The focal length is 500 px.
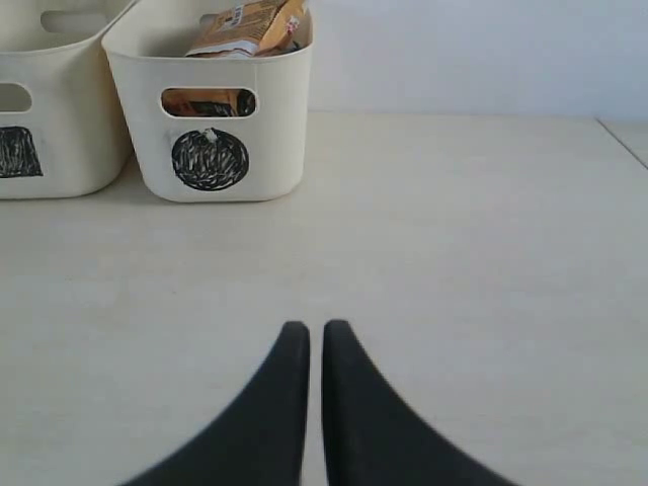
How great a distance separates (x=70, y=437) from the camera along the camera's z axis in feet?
0.94

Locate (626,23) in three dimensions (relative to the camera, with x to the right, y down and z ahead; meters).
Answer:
(0.360, -0.236, 0.597)

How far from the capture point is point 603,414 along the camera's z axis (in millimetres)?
307

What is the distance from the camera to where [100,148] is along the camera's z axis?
47.5 centimetres

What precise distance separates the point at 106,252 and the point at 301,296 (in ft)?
0.56

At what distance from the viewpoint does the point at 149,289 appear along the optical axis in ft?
1.27

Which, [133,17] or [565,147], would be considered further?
[565,147]

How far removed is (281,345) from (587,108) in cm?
69.1

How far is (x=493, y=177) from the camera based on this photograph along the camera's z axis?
1.777ft

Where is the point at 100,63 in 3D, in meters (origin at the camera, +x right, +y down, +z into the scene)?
(-0.192, -0.138, 0.437)

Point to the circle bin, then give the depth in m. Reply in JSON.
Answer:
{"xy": [274, 122], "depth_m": 0.431}

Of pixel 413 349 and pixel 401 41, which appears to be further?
pixel 401 41

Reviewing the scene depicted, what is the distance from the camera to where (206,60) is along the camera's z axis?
0.39 metres

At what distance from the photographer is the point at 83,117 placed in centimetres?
44.4

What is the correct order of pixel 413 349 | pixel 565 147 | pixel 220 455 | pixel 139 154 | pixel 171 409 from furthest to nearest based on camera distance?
pixel 565 147
pixel 139 154
pixel 413 349
pixel 171 409
pixel 220 455

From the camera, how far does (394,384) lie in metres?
0.32

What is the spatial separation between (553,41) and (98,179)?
0.54 metres

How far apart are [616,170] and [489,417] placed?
1.260 ft
